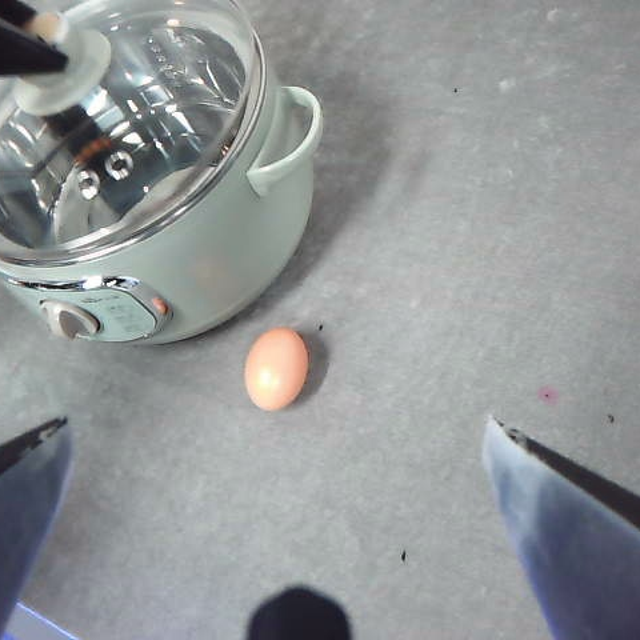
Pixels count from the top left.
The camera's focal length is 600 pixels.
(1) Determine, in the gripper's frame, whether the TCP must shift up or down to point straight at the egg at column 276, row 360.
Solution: down
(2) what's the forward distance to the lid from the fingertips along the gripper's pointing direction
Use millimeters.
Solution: 367 millimetres
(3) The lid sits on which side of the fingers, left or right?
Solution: left
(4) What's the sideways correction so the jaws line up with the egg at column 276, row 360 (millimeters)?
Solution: left: 10 millimetres
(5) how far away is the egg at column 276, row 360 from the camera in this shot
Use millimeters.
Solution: 399 millimetres
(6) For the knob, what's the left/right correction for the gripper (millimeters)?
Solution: left: 144 millimetres
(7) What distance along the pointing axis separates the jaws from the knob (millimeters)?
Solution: 251 millimetres
